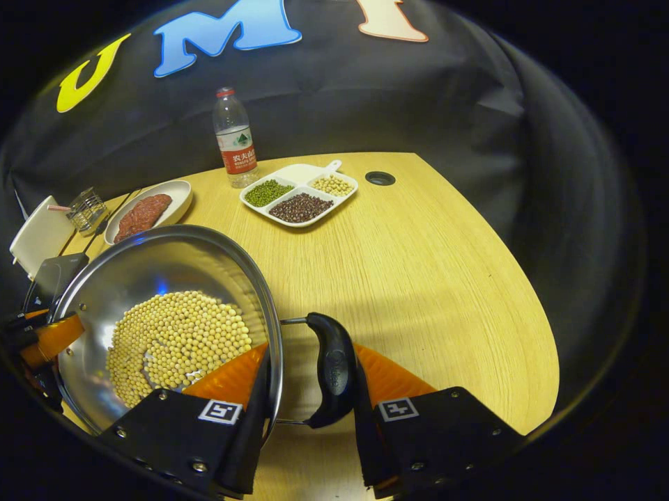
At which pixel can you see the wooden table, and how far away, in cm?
(436, 278), 22.3 cm

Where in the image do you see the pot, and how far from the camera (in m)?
(165, 278), 0.192 m

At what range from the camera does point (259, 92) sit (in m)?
0.339

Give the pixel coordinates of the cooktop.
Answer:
(56, 275)

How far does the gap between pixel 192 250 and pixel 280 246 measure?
11.0 cm

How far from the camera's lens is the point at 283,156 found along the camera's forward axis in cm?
47.2

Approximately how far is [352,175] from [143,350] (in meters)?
0.434

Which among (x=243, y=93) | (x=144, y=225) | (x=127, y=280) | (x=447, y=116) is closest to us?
(x=127, y=280)

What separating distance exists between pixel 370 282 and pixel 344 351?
122mm

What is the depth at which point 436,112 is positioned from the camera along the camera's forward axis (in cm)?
38.3

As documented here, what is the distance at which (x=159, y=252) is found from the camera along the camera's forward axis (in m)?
0.180

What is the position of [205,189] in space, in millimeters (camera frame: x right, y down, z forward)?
(-267, -150, 397)

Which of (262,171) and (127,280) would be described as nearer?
(127,280)

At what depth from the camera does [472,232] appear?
0.275 m

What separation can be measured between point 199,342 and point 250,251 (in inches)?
5.66

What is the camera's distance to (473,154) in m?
0.427

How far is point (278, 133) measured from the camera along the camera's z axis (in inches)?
16.77

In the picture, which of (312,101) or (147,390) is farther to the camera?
(312,101)

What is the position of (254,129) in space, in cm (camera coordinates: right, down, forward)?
(-16.9, -31.0, 40.8)

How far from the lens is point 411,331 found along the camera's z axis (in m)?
0.182
